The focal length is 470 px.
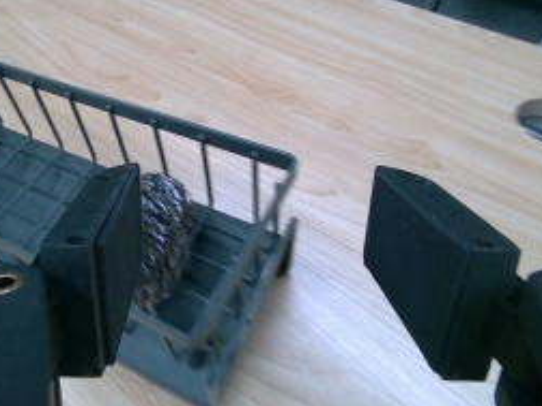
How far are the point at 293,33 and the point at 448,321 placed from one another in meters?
0.385

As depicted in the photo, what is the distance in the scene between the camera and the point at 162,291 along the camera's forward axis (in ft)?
0.727

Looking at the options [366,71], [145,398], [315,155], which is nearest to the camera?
[145,398]

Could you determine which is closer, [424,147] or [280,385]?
[280,385]

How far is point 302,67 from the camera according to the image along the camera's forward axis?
15.60 inches

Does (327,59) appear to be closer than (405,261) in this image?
No

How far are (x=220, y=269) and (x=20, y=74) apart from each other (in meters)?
0.154

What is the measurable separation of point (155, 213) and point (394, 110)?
0.718ft

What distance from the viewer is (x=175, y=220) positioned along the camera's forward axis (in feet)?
0.742

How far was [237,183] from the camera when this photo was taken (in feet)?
1.060

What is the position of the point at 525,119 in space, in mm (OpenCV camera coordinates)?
(193, -64, 378)

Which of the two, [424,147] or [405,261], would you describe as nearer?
[405,261]

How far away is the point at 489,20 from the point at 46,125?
1.560m

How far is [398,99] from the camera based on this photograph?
1.216ft

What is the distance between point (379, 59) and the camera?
1.315 feet

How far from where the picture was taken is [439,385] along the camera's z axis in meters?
0.246

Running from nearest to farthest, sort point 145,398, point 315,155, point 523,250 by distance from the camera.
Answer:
point 145,398 < point 523,250 < point 315,155

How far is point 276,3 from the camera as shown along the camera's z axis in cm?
45.5

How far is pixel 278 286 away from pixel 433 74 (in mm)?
227

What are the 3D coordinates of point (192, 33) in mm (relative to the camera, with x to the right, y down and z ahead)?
(-74, -160, 429)

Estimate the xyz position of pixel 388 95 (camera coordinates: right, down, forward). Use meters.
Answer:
(0.090, -0.084, 0.374)

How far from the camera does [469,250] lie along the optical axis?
7.7 cm

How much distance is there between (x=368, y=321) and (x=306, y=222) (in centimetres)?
7.1
